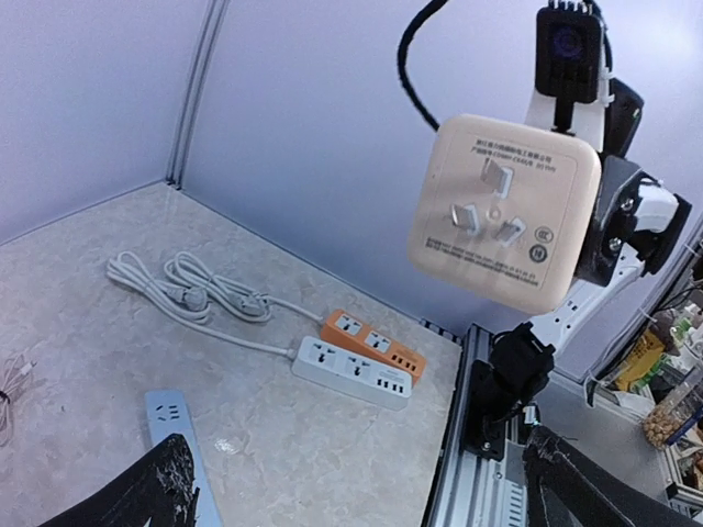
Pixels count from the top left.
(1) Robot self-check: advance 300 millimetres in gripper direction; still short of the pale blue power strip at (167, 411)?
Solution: no
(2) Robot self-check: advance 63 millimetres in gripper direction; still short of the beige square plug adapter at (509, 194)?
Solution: no
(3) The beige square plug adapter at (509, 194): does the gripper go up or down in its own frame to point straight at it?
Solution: up
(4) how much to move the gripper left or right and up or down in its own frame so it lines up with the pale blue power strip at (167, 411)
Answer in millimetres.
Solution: 188 millimetres to the left / 198 millimetres down
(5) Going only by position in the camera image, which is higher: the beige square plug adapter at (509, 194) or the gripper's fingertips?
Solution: the beige square plug adapter at (509, 194)
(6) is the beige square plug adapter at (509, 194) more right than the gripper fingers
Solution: yes
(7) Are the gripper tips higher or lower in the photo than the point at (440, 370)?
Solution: lower
